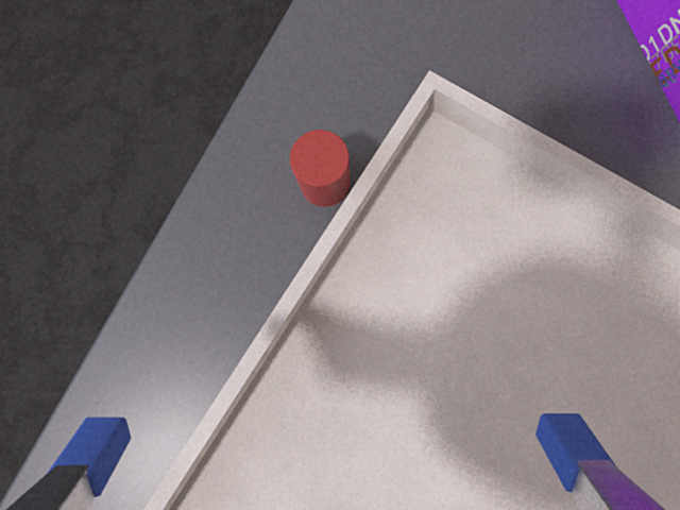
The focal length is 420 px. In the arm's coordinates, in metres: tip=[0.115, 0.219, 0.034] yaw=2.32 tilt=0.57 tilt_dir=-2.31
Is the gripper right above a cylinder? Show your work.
Cylinder: at (321, 167)
Spot straight below the gripper: (343, 379)
Offset right in the image ~ -0.007 m
Offset up in the image ~ 0.078 m
Image right, in the arm's axes = (cos(yaw), sin(yaw)) = (cos(2.32), sin(2.32)) = (-0.681, 0.732)
Image up, in the arm's axes = (-sin(yaw), cos(yaw)) = (-0.732, -0.681)
Move = offset right * image right + offset up * image up = -0.007 * (-0.681, 0.732) + 0.078 * (-0.732, -0.681) = (-0.052, -0.058) m
Goal = tip + move = (0.115, 0.219) + (-0.052, -0.058) = (0.063, 0.161) m
Distance to move = sqrt((-0.052)**2 + (-0.058)**2) = 0.078 m
Lined up (within 0.02 m)? 0.078 >= 0.02, so no
